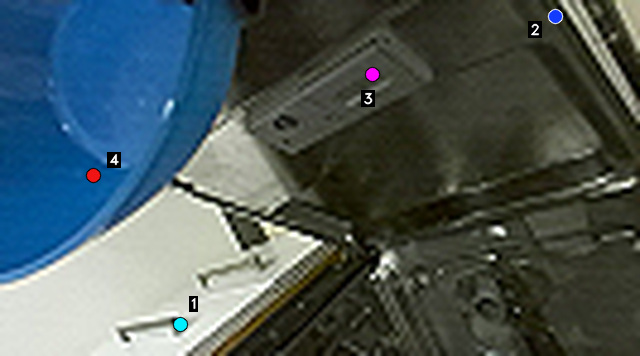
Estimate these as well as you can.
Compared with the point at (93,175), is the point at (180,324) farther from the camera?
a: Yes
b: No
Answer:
a
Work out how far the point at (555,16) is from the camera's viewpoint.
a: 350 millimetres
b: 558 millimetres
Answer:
a
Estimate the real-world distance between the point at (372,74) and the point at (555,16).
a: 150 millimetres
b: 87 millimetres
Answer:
a
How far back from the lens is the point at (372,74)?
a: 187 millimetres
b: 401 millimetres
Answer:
b
